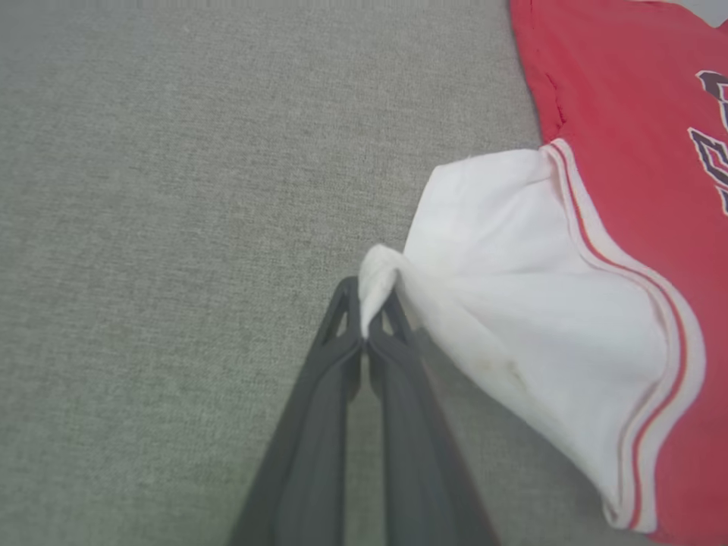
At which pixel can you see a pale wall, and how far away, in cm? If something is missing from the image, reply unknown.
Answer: unknown
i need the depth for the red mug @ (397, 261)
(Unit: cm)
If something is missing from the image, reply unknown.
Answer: unknown
